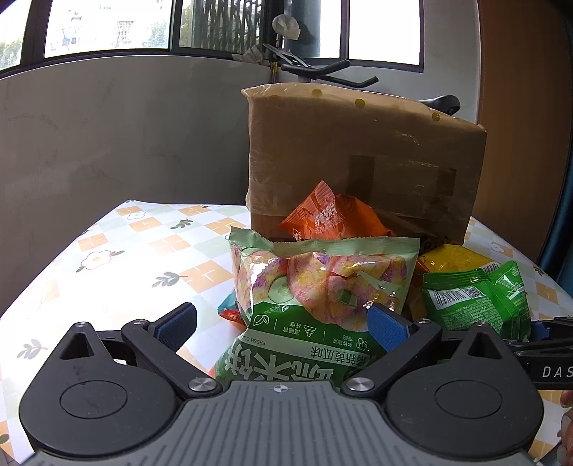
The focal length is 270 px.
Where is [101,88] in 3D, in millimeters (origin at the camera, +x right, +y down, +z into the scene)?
(-740, -612, 785)

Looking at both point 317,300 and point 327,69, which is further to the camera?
point 327,69

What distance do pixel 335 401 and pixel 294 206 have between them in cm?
27.4

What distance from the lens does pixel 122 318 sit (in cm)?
26.4

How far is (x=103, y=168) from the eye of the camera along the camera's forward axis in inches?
36.63

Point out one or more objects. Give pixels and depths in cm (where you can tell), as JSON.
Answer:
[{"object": "pale green cucumber-flavour ring-snack bag", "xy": [319, 287]}, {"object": "taped cardboard box", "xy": [362, 154], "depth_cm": 28.3}, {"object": "red-blue packet", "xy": [229, 312]}, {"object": "orange bag", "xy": [330, 217]}]

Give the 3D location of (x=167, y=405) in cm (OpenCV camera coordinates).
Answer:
(-2.7, 3.8, 5.0)

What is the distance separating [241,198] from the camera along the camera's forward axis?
1.70 m

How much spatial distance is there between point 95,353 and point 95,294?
300mm

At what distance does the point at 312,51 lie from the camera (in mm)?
1489

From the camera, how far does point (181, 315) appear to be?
0.12 m

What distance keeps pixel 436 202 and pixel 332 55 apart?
1.60 m

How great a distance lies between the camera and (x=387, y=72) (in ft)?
3.80

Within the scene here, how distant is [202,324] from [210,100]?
1330 millimetres

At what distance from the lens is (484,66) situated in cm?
47.4

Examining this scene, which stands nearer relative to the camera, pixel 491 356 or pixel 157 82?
pixel 491 356

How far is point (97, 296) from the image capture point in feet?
0.95

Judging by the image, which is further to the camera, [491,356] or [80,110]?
[80,110]
